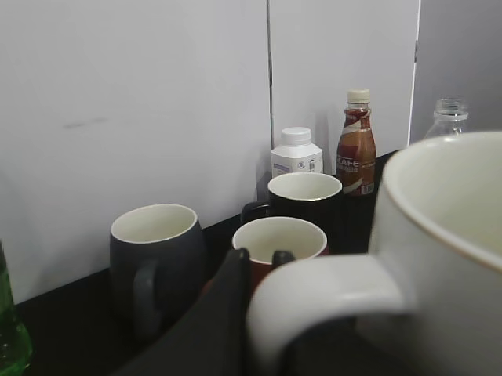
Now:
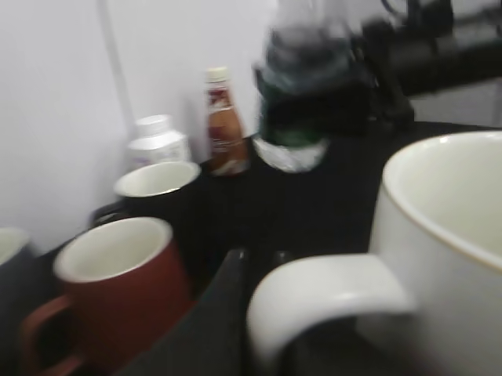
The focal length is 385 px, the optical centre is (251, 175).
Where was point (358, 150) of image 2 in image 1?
out of view
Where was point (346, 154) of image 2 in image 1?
out of view
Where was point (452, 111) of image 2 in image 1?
out of view
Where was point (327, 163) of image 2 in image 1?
out of view
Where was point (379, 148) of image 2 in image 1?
out of view
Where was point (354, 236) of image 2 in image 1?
out of view
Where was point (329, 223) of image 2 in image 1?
out of view
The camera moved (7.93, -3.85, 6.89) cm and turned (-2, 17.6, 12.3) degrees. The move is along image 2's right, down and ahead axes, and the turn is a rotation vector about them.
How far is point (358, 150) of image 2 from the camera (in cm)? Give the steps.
In image 1: out of view, so can't triangulate
Depth ≈ 62.5 cm
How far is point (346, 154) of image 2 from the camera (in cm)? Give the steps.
In image 1: out of view, so can't triangulate
Depth ≈ 61.9 cm
